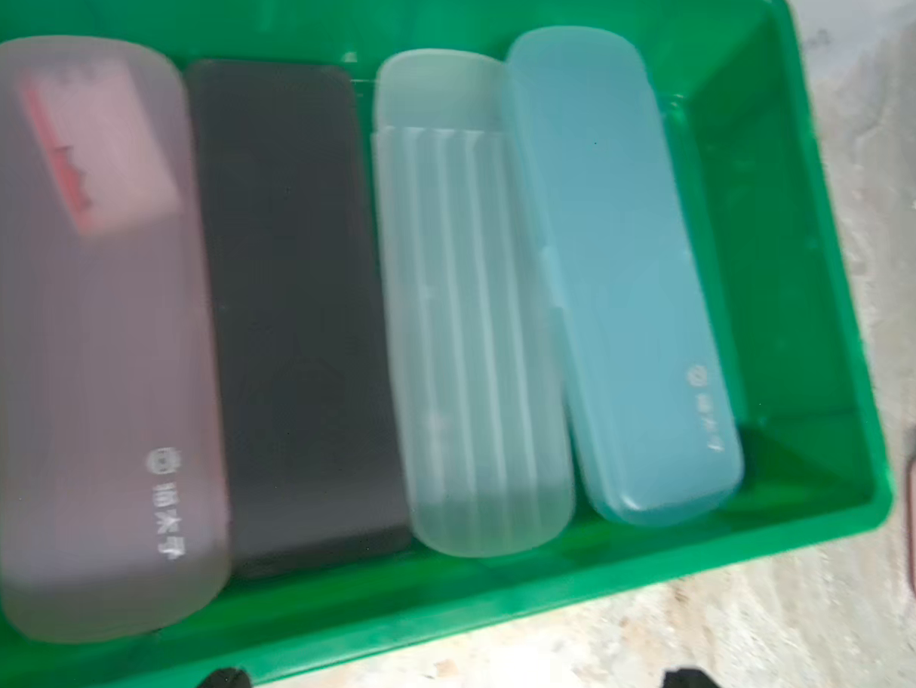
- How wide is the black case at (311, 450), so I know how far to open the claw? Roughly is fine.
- 7 cm
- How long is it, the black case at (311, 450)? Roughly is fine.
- 19 cm
